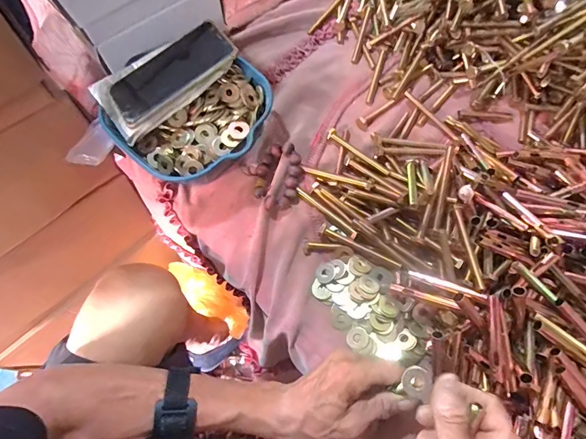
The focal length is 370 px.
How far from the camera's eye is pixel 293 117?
1.700 feet

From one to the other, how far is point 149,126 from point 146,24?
0.130 metres

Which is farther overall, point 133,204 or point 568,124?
point 133,204

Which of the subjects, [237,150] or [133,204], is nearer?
[237,150]

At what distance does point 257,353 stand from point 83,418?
8.90 inches

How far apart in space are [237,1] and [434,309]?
21.95 inches

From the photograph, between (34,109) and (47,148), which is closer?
(34,109)

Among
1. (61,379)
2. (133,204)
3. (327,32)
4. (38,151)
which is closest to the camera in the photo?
(61,379)

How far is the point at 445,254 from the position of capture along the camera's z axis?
41.1 cm

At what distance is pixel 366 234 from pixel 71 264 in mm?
521

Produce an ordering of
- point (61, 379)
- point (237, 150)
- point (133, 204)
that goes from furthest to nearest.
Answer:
point (133, 204) > point (237, 150) > point (61, 379)

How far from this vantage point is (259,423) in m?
0.341

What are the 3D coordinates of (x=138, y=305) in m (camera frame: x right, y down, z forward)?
(-0.155, 0.087, 0.377)

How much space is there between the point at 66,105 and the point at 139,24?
0.136 m

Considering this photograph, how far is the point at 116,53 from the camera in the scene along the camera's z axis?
1.541ft

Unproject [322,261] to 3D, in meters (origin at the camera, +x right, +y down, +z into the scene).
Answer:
(0.037, 0.051, 0.451)

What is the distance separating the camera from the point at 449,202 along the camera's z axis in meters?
0.434

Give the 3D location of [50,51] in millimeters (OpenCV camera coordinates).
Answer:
(-359, -249, 564)

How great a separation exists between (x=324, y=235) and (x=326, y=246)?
0.051 ft

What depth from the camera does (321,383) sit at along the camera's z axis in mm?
350

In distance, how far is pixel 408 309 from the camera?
414 millimetres

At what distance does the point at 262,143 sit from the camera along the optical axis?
0.503 metres

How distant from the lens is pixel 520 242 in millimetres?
443
